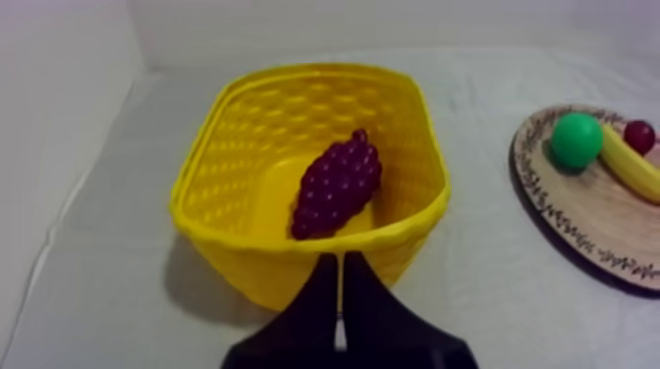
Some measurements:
Any idea how far the surface at column 122, row 24 is from the yellow basket at column 200, row 171? approximately 48.1 cm
Work out how far the yellow basket at column 200, row 171 is from the camera's viewpoint. approximately 29.7 cm
what depth is the surface at column 155, row 111 at approximately 56.5 cm
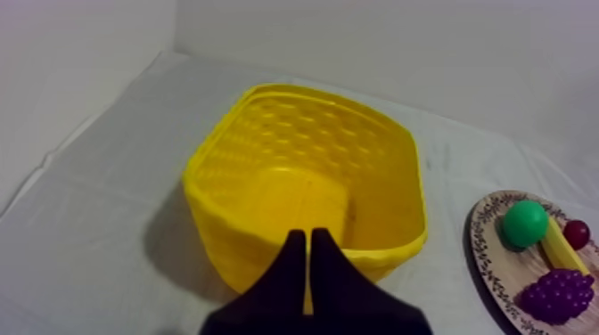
Any idea how far the grapes at column 558, row 293 is from the surface at column 512, row 316? approximately 6.7 cm
Work out how far the grapes at column 558, row 293 is from the camera's viewpoint. approximately 30.0 cm
what depth is the surface at column 181, row 167 at approximately 41.7 cm
